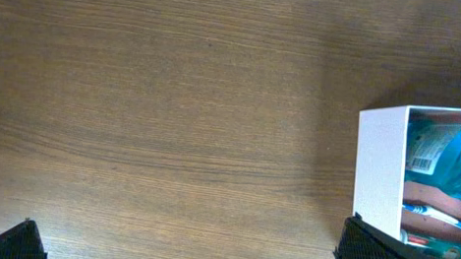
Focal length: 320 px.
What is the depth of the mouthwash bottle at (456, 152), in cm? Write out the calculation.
True span: about 6.7 cm
Edges: (456, 124), (456, 197)
Span in the image = 197 - 124 = 73 px
Depth = focal length * true span / span in the image = 320 * 6.7 / 73 = 29.4 cm
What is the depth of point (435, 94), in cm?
38.2
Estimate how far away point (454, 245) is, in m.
0.368
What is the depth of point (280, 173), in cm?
38.9
